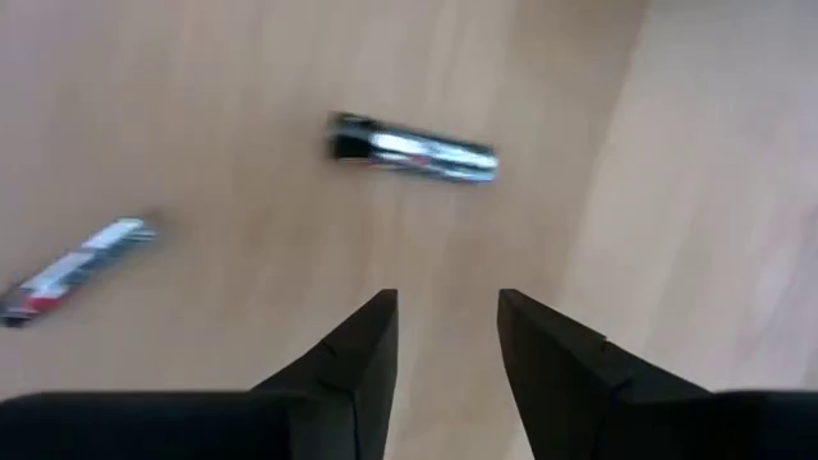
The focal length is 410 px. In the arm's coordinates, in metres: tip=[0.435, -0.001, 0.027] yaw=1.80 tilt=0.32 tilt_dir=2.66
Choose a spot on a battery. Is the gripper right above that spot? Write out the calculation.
Battery: at (41, 294)
Spot straight below the gripper: (424, 278)
Error right in the image ≈ -0.111 m
Error up in the image ≈ 0.001 m
Image right, in the arm's axes = (cos(yaw), sin(yaw)) = (cos(1.80), sin(1.80)) = (-0.227, 0.974)
Image up, in the arm's axes = (-sin(yaw), cos(yaw)) = (-0.974, -0.227)
Move = error right · image right + error up · image up = -0.111 · (-0.227, 0.974) + 0.001 · (-0.974, -0.227) = (0.024, -0.108) m
Goal = tip + move = (0.435, -0.001) + (0.024, -0.108) = (0.459, -0.109) m
Length of the move = √(0.024² + (-0.108)²) = 0.111 m
Lined up (within 0.02 m)? 0.111 ≥ 0.02, so no
